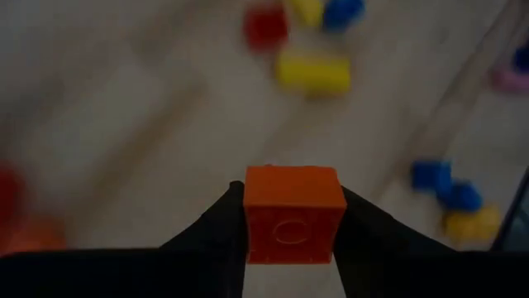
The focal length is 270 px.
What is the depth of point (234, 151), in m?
0.23
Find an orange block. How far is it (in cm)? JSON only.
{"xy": [294, 204], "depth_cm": 7.9}
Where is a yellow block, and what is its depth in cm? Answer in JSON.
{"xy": [315, 74], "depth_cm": 25.0}
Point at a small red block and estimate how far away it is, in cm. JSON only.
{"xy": [265, 19], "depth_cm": 22.5}
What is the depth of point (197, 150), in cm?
22.2
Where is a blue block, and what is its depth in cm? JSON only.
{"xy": [431, 170], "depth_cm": 29.5}
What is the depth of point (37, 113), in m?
0.18
